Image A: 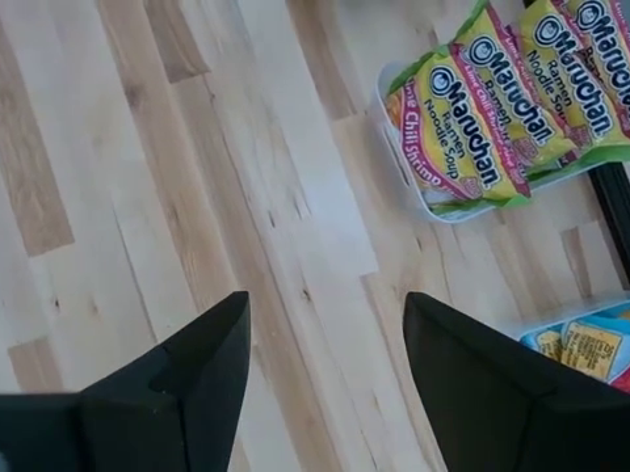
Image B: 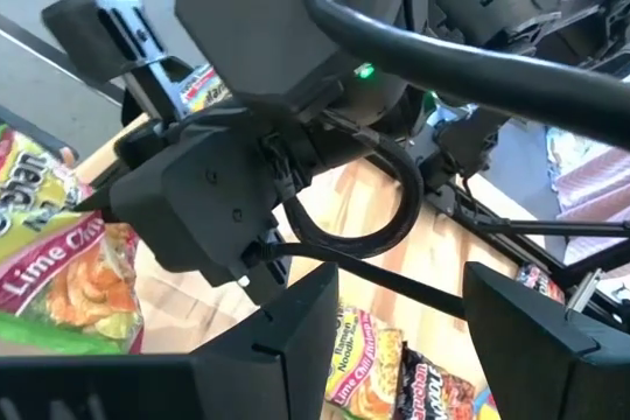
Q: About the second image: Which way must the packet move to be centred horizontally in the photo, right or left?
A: left
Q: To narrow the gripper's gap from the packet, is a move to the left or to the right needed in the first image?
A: right
